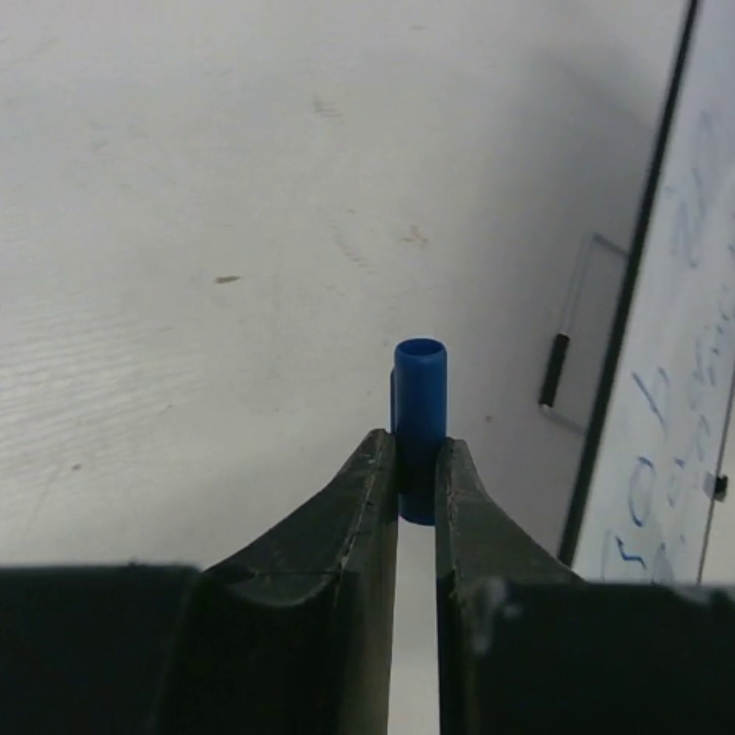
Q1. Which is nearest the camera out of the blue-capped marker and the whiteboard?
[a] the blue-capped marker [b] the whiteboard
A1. a

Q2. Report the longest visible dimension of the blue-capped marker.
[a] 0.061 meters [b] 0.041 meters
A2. b

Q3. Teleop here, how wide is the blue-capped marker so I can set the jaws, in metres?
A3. 0.012 meters

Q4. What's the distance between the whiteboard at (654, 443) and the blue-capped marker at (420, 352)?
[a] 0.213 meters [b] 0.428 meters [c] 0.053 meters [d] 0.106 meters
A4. a

